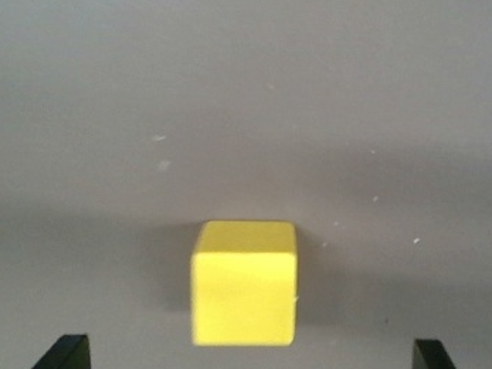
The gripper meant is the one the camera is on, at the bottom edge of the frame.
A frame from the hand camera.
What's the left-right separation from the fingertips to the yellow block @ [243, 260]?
left: 1.2 centimeters

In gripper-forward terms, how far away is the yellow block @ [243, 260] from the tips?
9.9 centimeters

